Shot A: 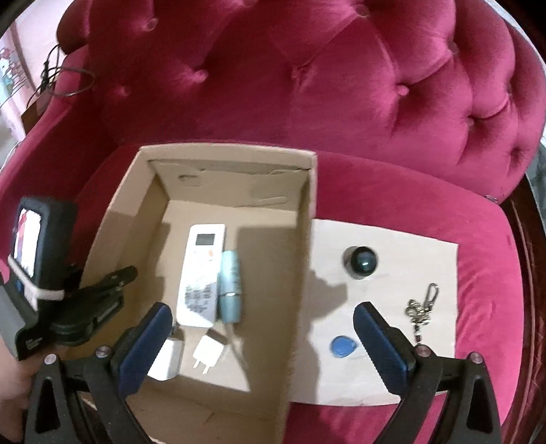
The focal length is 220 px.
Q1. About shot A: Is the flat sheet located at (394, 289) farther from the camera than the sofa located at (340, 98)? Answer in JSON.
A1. {"estimate": false}

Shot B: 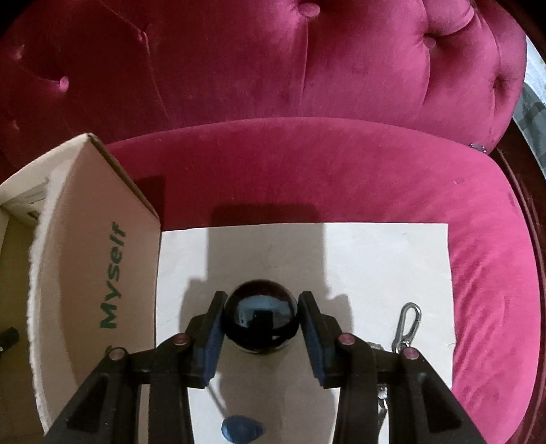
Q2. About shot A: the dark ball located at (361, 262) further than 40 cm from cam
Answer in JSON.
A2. {"estimate": false}

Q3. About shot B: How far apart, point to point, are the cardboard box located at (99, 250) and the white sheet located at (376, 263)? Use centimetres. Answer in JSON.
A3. {"estimate_cm": 19.5}

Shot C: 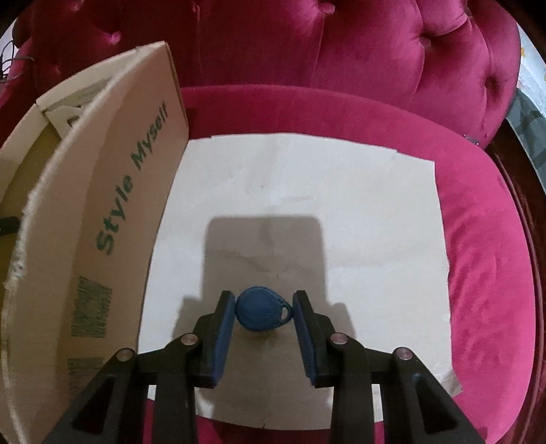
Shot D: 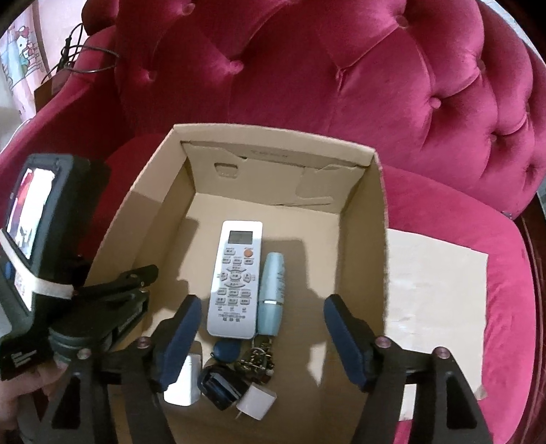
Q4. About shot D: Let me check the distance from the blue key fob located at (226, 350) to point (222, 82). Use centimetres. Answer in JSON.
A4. {"estimate_cm": 40.7}

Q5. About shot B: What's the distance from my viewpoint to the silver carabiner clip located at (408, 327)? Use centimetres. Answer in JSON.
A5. {"estimate_cm": 14.4}

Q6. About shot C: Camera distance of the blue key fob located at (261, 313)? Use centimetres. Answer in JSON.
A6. {"estimate_cm": 11.3}

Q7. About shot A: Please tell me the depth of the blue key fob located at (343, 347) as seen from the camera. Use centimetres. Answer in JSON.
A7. {"estimate_cm": 22.7}

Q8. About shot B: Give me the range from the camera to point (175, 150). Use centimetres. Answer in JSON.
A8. {"estimate_cm": 23.5}

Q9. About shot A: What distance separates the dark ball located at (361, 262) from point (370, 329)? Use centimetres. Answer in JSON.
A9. {"estimate_cm": 16.8}

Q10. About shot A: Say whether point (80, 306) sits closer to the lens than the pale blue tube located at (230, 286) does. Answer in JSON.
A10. {"estimate": true}

